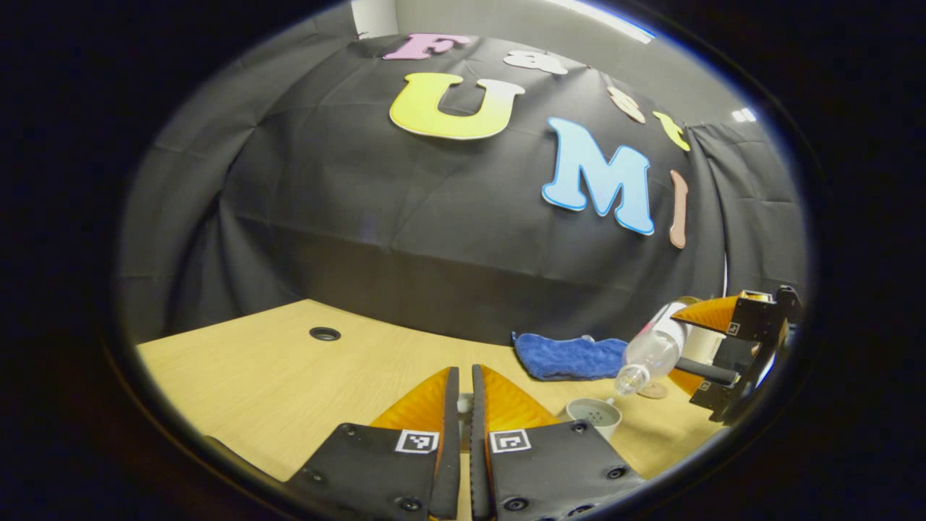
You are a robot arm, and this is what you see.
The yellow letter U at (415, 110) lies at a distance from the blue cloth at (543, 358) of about 71.7cm.
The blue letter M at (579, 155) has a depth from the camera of 50.8cm.
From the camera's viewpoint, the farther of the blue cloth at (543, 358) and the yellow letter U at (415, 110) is the yellow letter U.
